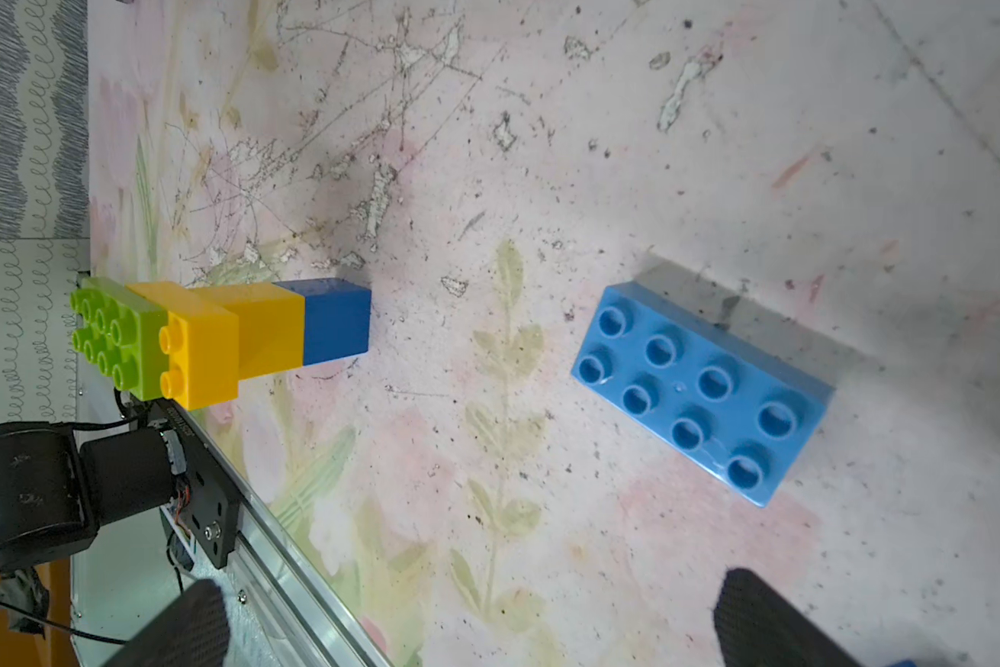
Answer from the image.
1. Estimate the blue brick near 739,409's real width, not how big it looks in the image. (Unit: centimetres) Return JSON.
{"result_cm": 3.3}
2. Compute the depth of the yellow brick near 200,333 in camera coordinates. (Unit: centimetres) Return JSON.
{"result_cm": 18.6}
